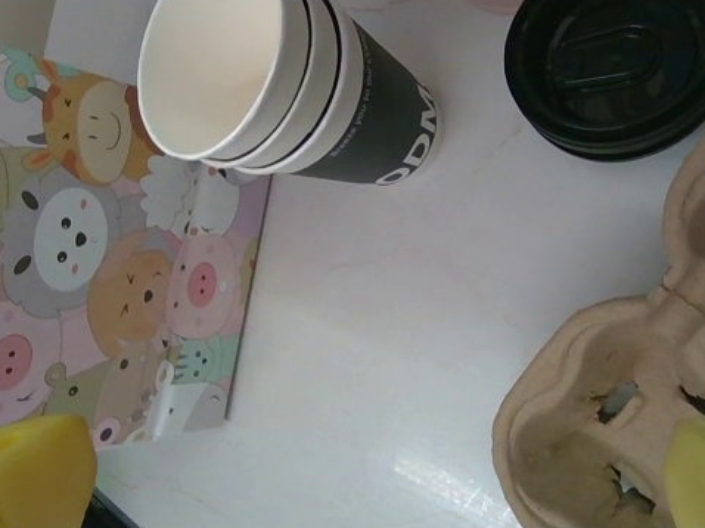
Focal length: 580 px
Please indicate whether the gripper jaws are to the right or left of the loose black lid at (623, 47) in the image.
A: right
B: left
B
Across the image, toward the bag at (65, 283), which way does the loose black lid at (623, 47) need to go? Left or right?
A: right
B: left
B
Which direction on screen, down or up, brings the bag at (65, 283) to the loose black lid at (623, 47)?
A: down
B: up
B
